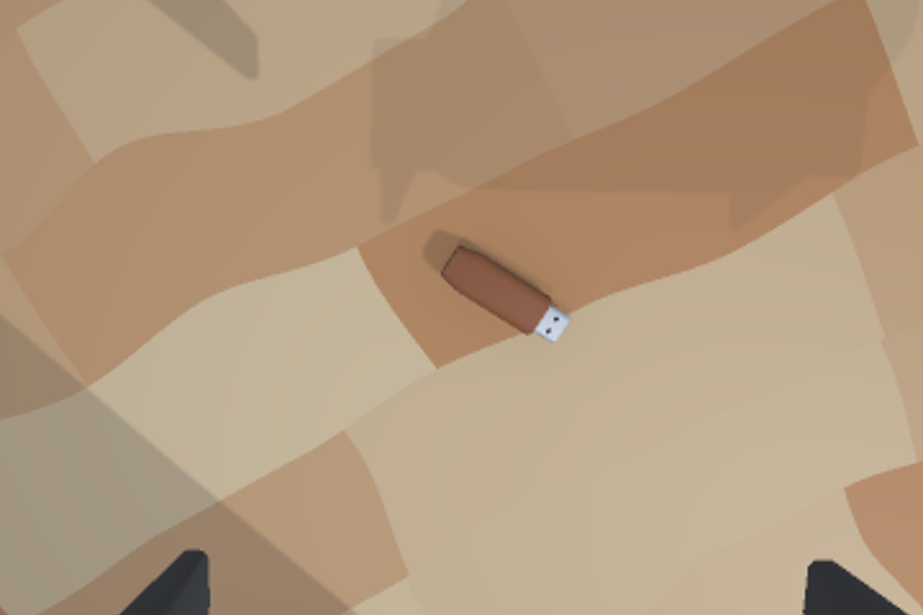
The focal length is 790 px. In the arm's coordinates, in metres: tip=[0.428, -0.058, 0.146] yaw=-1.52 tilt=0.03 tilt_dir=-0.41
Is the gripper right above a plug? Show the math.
Plug: at (503, 293)
Spot straight below the gripper: (465, 373)
Gap right in the image: about 0.009 m
Gap up in the image: about 0.023 m
Image right, in the arm's axes = (cos(yaw), sin(yaw)) = (cos(-1.52), sin(-1.52)) = (0.051, -0.999)
Image up, in the arm's axes = (-sin(yaw), cos(yaw)) = (0.999, 0.051)
Move = gap right * image right + gap up * image up = 0.009 * (0.051, -0.999) + 0.023 * (0.999, 0.051) = (0.023, -0.008) m
Goal = tip + move = (0.428, -0.058) + (0.023, -0.008) = (0.451, -0.066) m
Distance to move = sqrt(0.023^2 + (-0.008)^2) = 0.024 m
Lined up (within 0.02 m)? 0.024 >= 0.02, so no
